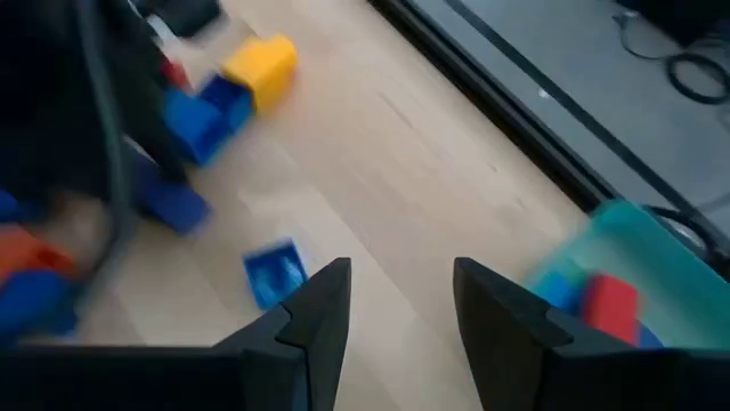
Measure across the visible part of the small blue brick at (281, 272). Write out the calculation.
Actual size ≈ 3.2 cm
Opposite edges: (249, 285), (302, 265)
Size in the image = sqrt((302 - 249)^2 + (285 - 265)^2) = 57 px
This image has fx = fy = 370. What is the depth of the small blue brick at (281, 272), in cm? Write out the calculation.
Depth = focal length * actual size / size in the image = 370 * 3.2 / 57 = 20.8 cm
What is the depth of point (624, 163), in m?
1.403
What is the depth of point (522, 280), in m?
0.259
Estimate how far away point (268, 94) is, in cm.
28.1
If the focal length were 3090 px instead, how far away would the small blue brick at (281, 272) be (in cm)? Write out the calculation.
Depth = focal length * actual size / size in the image = 3090 * 3.2 / 57 = 173.5 cm
